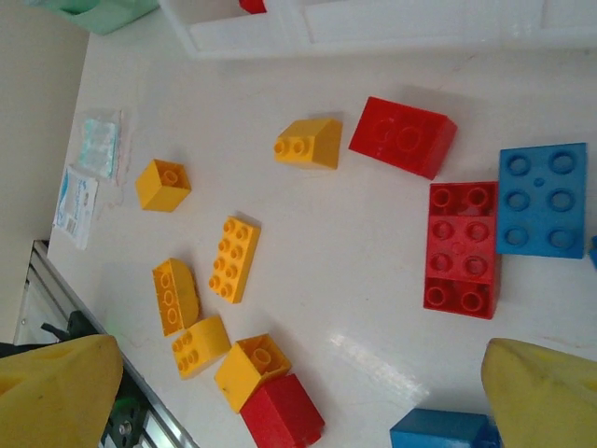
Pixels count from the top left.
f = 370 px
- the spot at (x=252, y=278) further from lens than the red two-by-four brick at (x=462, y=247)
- Yes.
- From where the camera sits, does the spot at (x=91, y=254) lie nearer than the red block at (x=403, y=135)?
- No.
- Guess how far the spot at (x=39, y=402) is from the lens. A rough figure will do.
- 7 cm.
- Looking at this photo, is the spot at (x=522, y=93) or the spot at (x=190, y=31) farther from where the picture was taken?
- The spot at (x=190, y=31).
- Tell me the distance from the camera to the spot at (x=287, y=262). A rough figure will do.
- 27 cm.
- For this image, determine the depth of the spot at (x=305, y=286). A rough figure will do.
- 25 cm.
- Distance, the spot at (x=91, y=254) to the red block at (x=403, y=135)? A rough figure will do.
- 44 cm.
